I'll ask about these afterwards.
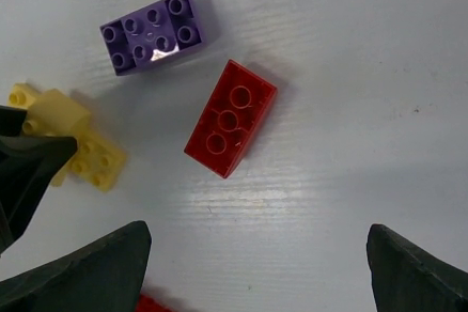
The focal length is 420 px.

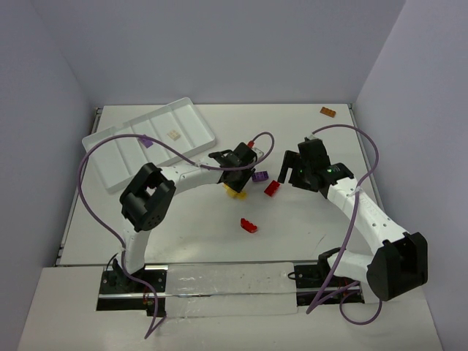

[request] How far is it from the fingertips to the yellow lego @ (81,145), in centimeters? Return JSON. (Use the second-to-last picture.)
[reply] {"answer_cm": 18.4}
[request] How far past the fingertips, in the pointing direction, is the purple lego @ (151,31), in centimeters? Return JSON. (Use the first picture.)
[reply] {"answer_cm": 14.5}
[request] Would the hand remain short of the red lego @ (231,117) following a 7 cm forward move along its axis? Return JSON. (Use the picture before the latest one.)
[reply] {"answer": true}
